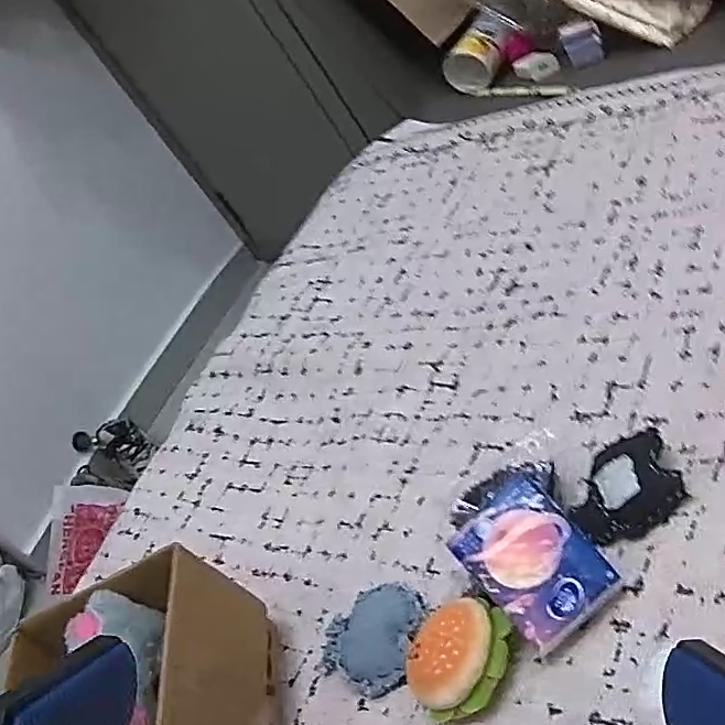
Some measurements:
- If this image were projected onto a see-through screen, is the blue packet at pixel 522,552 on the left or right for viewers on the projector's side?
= right
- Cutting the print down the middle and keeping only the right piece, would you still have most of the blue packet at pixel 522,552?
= yes
